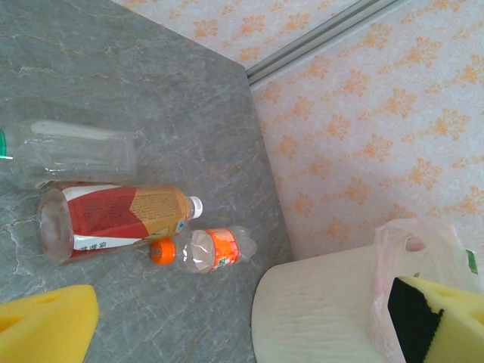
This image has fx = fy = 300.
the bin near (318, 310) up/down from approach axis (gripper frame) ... down by 27.0 cm
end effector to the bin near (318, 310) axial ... 22.7 cm
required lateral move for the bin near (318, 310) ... right
